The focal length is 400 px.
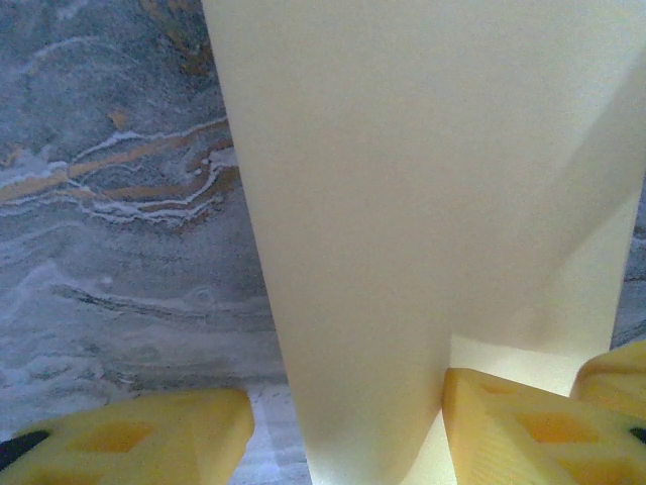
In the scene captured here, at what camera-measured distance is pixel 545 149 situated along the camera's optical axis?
78 millimetres

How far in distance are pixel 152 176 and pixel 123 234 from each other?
12 millimetres

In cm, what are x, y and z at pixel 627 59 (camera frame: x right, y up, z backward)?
(5.7, 3.5, -7.5)

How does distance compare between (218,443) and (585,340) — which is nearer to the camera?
(218,443)

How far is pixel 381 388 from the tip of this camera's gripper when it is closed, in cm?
1.1

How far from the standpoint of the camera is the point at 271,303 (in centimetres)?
7.9

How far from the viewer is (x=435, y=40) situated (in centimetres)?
6.6

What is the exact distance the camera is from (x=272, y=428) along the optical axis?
0.093 meters

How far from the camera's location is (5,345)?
7.1 centimetres

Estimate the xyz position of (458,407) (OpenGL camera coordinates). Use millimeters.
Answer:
(28, -35, -83)

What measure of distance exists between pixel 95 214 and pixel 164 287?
0.056ft

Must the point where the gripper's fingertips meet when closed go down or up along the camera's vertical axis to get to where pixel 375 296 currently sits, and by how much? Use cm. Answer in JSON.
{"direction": "up", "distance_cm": 2.4}

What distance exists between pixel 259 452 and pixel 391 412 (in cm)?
3.3

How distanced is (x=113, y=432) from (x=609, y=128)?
11.2cm

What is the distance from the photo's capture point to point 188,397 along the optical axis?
0.076 meters

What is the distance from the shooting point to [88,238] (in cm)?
6.7

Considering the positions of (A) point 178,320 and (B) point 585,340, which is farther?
(B) point 585,340

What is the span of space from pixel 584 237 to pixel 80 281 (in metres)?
0.105

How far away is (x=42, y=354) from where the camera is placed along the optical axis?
0.240ft

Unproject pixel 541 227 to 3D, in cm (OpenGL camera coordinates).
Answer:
(4.6, 0.3, -8.6)

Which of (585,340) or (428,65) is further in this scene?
(585,340)

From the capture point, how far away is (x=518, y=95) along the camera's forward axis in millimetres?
73

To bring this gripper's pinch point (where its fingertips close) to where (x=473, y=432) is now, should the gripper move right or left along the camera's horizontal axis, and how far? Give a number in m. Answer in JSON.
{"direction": "right", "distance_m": 0.027}

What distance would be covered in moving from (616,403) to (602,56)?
6.6cm

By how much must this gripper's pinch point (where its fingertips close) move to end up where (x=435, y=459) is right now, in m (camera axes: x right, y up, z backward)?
(0.027, -0.022, -0.010)
